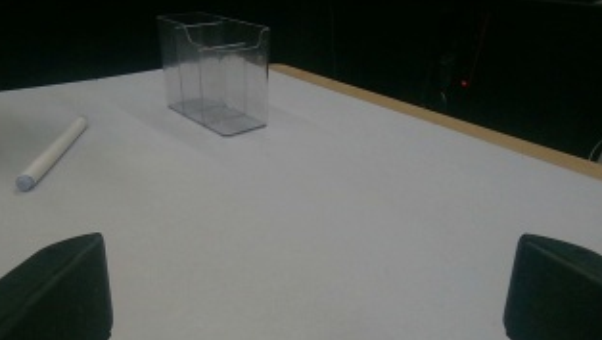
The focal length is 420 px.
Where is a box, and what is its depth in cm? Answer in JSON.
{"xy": [215, 72], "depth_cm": 41.3}
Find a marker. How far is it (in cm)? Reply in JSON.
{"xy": [52, 154], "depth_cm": 37.1}
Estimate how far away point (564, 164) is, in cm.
44.3
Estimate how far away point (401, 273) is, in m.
0.264
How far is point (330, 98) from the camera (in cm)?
56.4
